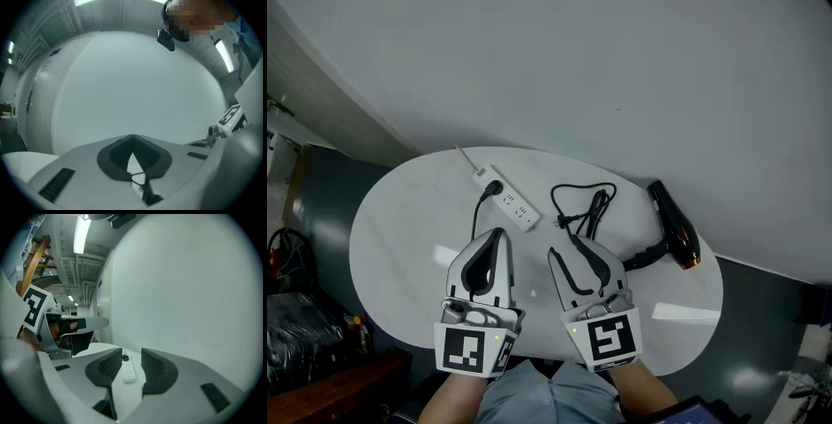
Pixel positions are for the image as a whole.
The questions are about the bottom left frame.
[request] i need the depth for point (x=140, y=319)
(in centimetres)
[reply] 40.6 cm
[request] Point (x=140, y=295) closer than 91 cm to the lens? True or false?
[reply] true
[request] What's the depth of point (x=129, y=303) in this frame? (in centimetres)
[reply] 49.5 cm
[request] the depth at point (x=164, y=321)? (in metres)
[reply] 0.283 m
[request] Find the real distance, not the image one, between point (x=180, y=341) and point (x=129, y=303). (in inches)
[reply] 16.6 in
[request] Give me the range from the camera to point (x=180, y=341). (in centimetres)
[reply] 21.9 cm
